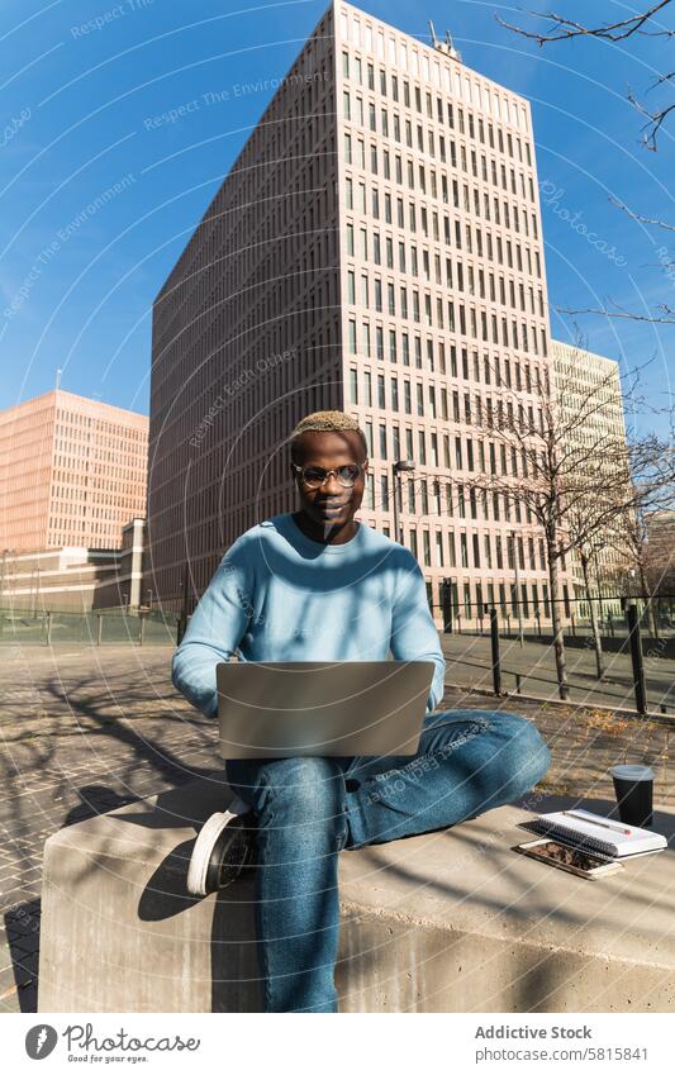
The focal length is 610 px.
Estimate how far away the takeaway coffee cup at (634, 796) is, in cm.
229.3
